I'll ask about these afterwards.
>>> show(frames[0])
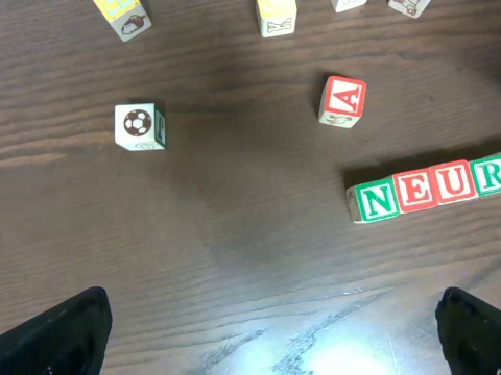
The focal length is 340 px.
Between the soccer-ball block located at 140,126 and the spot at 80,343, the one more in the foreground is the spot at 80,343.
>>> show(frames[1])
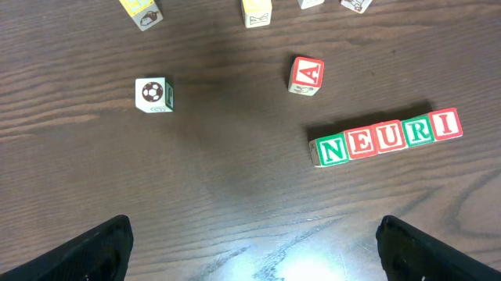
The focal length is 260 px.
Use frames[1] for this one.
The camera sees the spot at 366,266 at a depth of 270 mm.
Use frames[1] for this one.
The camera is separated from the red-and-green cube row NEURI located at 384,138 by 256 mm.
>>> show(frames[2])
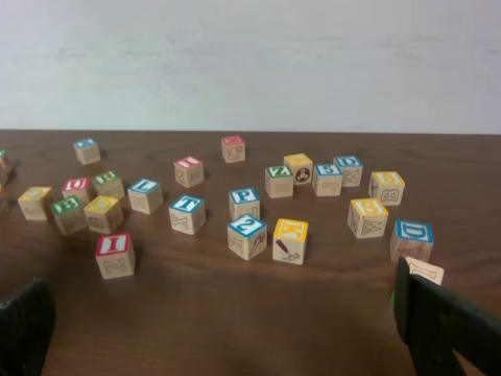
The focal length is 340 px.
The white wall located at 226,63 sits 568 mm from the camera.
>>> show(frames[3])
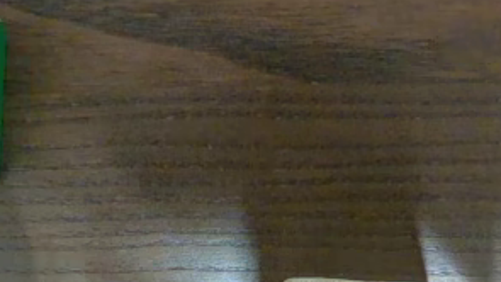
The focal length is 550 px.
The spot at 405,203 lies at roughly 104 mm from the camera.
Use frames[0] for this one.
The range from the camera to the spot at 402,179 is 247 mm.
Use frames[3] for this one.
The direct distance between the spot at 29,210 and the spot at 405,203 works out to 72 mm.
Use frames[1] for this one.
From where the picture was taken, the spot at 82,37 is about 293 mm away.
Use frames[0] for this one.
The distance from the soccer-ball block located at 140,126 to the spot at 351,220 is 181 mm.
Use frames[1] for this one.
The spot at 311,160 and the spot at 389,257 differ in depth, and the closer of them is the spot at 389,257.
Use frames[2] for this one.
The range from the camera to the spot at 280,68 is 569 mm.
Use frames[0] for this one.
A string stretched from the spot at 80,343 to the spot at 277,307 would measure 201 mm.
